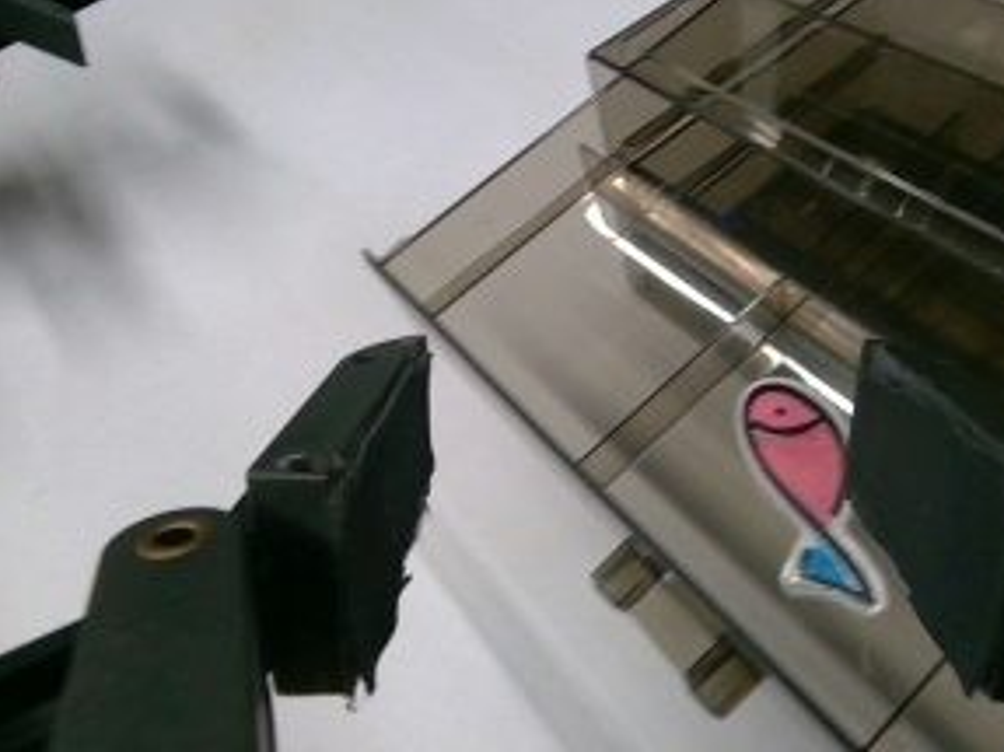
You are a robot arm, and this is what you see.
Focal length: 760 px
**Question:** Give an estimate of the overall length of the small metal latch at [634, 582]. Measure in mm. Number only.
**Answer:** 33

**Question:** To pick up the small metal latch at [634, 582], how wide is it across, in mm? Number only.
**Answer:** 11

**Question:** Please tell me the depth of the small metal latch at [634, 582] as seen from the camera. Measure in mm. Number only.
**Answer:** 142

